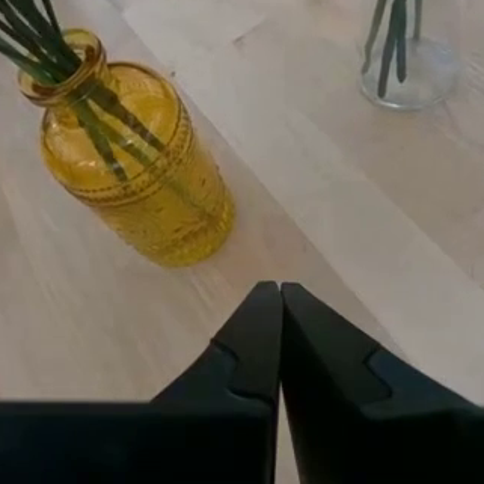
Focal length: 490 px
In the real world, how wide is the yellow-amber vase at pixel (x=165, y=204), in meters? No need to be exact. 0.06
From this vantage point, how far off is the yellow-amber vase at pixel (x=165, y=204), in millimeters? 217
